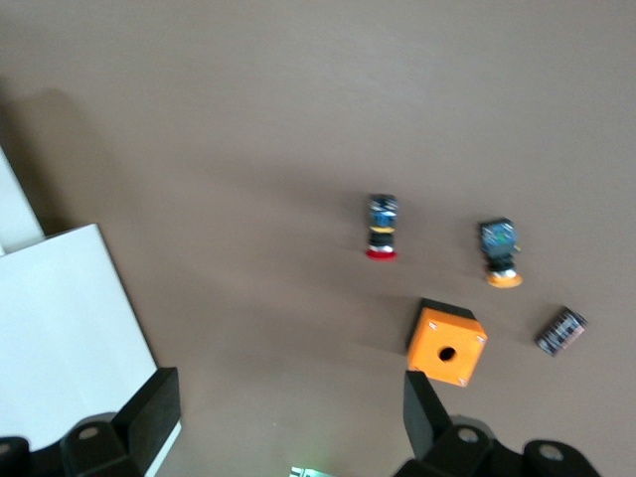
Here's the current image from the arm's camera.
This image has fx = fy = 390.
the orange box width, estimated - 83 millimetres.
